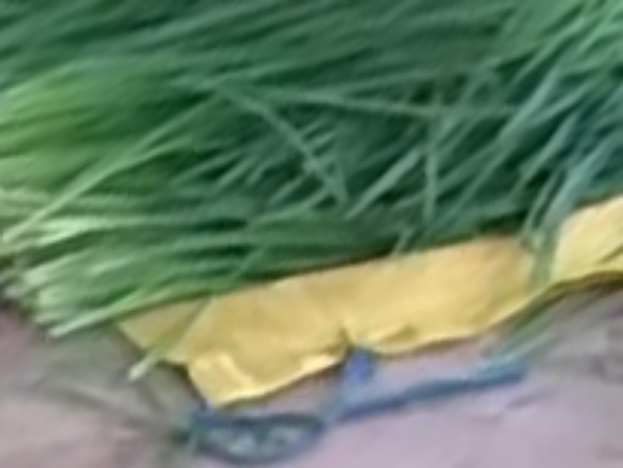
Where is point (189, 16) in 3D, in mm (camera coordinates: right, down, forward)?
(-89, -161, 1535)

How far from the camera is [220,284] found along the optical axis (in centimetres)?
138.9

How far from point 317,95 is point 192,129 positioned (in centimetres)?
8.9

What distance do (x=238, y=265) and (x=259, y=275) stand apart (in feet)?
0.051

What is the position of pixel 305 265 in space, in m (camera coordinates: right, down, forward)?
(-0.004, 0.022, 1.401)

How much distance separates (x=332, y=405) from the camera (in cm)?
129.4

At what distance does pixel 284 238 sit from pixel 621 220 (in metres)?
0.236

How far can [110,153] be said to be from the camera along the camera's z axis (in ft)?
4.687

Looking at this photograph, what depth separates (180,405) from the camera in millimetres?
1308

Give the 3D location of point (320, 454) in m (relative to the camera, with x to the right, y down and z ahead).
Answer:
(0.006, 0.134, 1.254)

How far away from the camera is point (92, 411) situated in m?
1.307

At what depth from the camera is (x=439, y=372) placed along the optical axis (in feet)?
4.287

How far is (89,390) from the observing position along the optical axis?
1.328m

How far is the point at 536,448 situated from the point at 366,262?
0.217m

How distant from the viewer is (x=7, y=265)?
139.5 centimetres

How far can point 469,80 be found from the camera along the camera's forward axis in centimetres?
144.1
